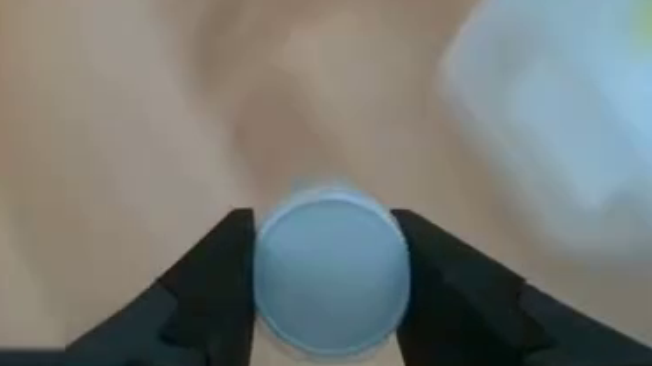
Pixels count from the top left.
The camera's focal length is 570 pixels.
The estimated depth of the small pale blue bottle located at (x=328, y=277) from the camera is 9.0cm.
The picture puts the surface at (x=621, y=275) at a depth of 28.1cm.
Looking through the camera, the surface at (x=363, y=60) is about 28.3cm away.
The surface at (x=564, y=145) lies at roughly 28.5cm from the camera.
